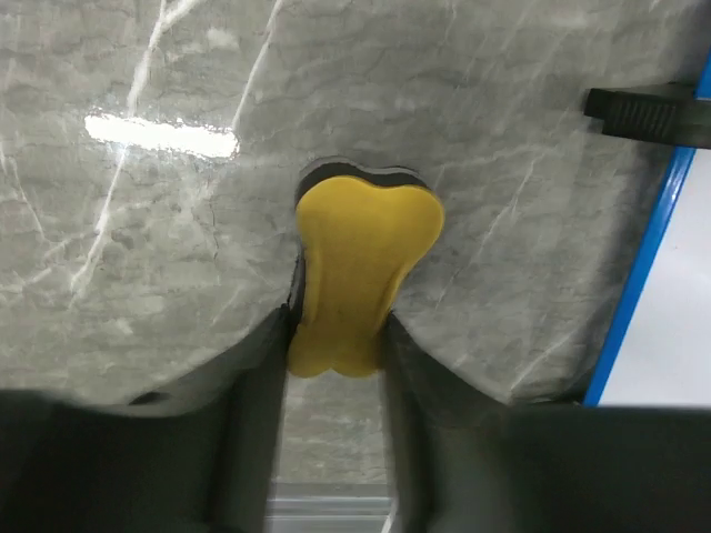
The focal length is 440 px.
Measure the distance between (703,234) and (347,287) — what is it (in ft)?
0.40

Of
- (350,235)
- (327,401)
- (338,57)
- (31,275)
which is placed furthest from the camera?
(327,401)

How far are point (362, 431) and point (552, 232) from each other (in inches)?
5.30

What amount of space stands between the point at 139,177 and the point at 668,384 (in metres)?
0.21

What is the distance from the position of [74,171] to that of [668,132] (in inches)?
7.45

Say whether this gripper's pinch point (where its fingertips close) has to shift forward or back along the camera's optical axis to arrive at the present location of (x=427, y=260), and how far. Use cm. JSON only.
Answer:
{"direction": "forward", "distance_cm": 2.7}

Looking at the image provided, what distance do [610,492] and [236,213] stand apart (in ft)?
0.48

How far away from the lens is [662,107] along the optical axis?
0.13m

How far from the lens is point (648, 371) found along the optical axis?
0.17 meters

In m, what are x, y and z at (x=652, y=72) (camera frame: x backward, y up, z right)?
(-0.147, 0.067, 0.102)

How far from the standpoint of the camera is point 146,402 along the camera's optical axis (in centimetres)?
7.3

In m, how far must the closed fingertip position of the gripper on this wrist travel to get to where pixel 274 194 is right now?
0.05

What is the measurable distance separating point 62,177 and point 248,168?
0.06 metres

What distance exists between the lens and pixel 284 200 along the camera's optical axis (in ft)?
0.52

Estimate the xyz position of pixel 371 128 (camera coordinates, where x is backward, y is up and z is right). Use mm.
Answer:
(-147, 48, 6)

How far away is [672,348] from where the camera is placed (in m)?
0.17

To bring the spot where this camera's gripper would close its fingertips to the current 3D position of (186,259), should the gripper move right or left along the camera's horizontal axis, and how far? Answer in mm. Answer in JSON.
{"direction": "left", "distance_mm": 58}

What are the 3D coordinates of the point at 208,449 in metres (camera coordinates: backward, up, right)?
(-0.065, -0.027, -0.022)

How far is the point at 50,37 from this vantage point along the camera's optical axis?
0.408ft

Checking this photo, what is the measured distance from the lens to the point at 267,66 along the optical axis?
134 mm

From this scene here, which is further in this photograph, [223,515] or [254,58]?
[254,58]

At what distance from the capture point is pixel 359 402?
21.4 cm

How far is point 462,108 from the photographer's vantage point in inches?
5.78

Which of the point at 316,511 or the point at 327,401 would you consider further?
the point at 316,511

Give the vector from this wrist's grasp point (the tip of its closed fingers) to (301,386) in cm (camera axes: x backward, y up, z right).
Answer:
(-5.6, -3.8, -1.9)

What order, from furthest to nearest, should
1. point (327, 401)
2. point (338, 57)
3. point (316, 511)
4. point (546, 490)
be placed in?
point (316, 511) > point (327, 401) > point (338, 57) > point (546, 490)

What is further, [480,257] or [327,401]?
[327,401]
